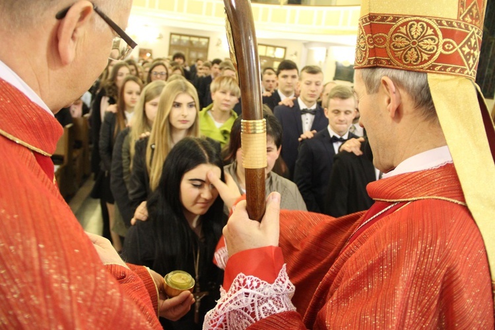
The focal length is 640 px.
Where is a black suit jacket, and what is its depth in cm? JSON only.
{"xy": [315, 168], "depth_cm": 266.3}
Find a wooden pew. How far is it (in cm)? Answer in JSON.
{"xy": [65, 163], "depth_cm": 357.6}
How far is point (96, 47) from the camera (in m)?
0.97
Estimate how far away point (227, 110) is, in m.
3.02
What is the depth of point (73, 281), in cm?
80.3
